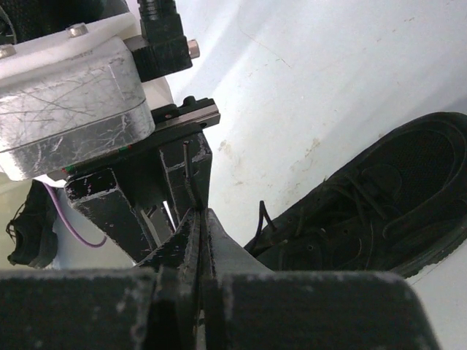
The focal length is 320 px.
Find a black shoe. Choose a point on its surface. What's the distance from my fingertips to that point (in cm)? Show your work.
Where the fingertips would meet: pixel (200, 213), depth ≈ 14.9 cm
Black shoe: pixel (384, 219), depth ≈ 23.8 cm
Ahead = object depth - fingertip depth = 23.8 - 14.9 = 8.9 cm
Right of the fingertips ≈ 14.1 cm
Down from the fingertips ≈ 1.6 cm
Distance = √(ahead² + right² + down²) = √(8.9² + 14.1² + 1.6²) = 16.8 cm
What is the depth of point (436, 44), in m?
0.29
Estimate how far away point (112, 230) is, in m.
0.15
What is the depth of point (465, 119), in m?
0.23
